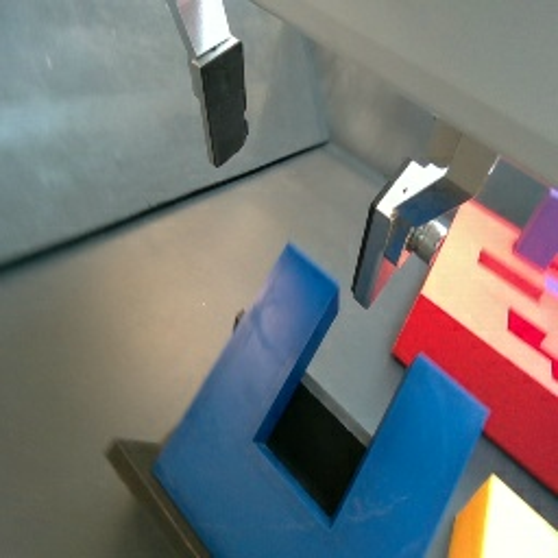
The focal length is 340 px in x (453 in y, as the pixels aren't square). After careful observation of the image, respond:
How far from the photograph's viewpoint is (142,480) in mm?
136

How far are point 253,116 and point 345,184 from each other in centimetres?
14.9

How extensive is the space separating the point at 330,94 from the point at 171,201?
13.67 inches

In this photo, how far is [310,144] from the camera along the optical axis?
1.730 ft

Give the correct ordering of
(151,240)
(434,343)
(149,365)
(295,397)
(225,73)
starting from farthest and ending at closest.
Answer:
(151,240) → (434,343) → (149,365) → (295,397) → (225,73)

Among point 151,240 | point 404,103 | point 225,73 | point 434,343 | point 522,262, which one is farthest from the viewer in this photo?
point 404,103

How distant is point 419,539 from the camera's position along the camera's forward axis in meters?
0.123

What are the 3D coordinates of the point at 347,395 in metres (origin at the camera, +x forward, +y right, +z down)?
(0.246, 0.054, 0.064)

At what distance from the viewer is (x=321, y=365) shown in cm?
25.8

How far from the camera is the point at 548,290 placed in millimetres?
344

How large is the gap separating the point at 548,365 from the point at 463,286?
6.9cm

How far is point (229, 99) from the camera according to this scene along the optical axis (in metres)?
0.153

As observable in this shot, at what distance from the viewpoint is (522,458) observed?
245mm

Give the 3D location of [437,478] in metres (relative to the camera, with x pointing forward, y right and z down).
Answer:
(0.128, 0.062, 0.057)

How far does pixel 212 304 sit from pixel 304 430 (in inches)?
4.53

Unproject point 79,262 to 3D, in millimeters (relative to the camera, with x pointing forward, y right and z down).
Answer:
(253, -145, -9)

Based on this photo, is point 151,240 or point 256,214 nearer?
point 151,240

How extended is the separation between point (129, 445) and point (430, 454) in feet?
0.411

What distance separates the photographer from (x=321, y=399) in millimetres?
171

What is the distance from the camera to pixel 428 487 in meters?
0.127

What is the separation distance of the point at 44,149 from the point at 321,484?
0.261 meters

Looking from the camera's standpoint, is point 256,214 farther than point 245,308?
Yes

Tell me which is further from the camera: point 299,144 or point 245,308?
point 299,144
